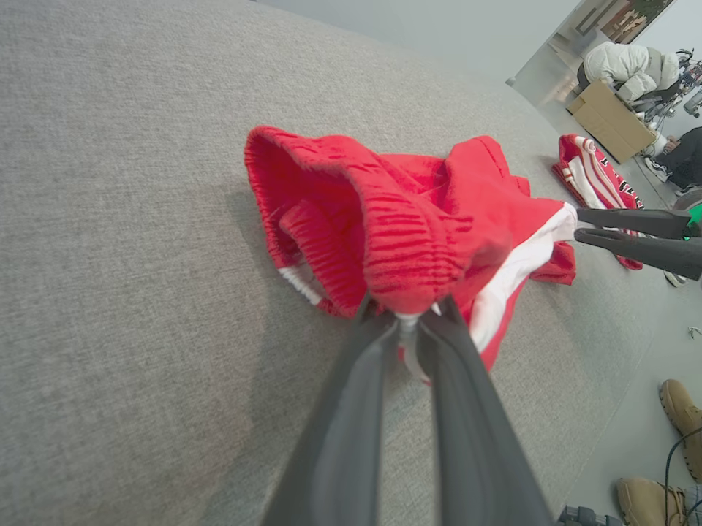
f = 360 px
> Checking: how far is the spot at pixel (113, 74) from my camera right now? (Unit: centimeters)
19.2 centimetres
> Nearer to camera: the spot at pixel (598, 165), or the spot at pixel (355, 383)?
the spot at pixel (355, 383)
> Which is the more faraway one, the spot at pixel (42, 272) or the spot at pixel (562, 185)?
the spot at pixel (562, 185)
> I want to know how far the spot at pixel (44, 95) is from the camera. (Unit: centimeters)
16.8 centimetres
